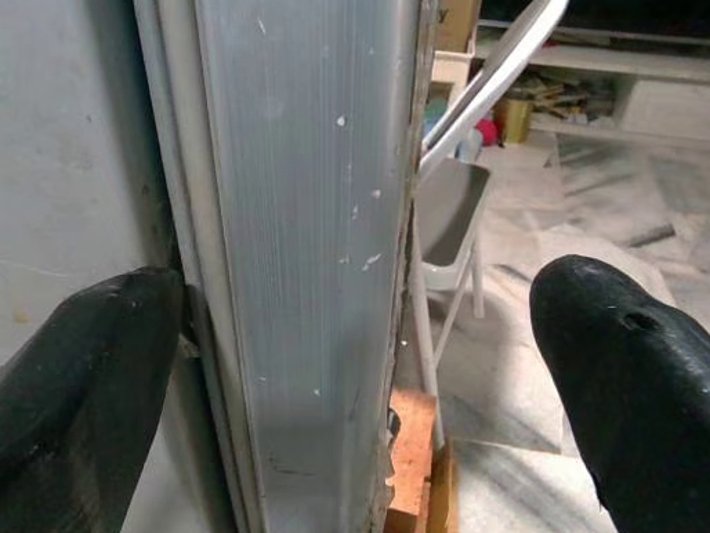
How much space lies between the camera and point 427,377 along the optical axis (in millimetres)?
942

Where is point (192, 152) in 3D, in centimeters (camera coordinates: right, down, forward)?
(-2.6, -1.8, 8.7)

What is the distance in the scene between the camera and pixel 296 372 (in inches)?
4.69

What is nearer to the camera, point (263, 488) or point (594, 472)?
point (594, 472)

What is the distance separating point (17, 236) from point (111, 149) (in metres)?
0.027

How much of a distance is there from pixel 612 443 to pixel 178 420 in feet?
0.304

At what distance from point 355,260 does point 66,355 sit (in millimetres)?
53

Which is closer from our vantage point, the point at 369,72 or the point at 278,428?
the point at 369,72

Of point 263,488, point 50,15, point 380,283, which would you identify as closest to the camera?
point 50,15

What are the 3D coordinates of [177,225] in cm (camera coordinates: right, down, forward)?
(-3.1, -0.7, 9.6)

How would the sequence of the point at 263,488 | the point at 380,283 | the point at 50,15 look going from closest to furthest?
the point at 50,15 → the point at 380,283 → the point at 263,488

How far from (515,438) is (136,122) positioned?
1.070 meters

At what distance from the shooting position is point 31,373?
63 mm

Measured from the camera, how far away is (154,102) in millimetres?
86

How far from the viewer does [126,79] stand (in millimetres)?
84

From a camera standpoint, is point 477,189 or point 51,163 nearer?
point 51,163

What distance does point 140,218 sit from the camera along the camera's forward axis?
9.2 cm

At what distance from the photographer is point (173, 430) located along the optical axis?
131mm

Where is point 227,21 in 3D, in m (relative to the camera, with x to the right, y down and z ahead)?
(-0.017, -0.033, 0.076)

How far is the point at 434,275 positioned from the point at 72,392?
33.19 inches

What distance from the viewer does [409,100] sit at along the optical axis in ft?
0.297

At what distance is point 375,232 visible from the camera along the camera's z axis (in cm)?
10.1

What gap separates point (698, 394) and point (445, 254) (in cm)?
85.0
